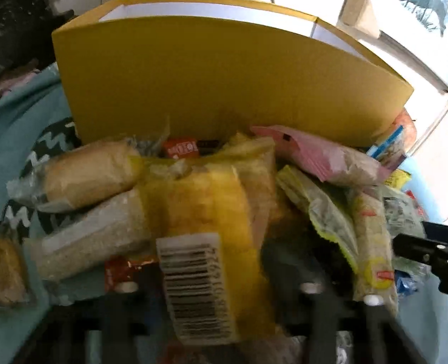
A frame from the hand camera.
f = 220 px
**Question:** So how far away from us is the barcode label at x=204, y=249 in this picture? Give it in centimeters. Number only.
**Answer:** 8.7

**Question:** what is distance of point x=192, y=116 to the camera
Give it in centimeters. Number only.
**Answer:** 16.0

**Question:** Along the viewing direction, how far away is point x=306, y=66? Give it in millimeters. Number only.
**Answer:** 134

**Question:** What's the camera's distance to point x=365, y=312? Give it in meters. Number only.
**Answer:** 0.056

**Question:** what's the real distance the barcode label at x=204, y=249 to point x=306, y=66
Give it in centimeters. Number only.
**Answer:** 13.8

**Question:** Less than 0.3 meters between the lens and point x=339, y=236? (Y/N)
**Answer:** Y

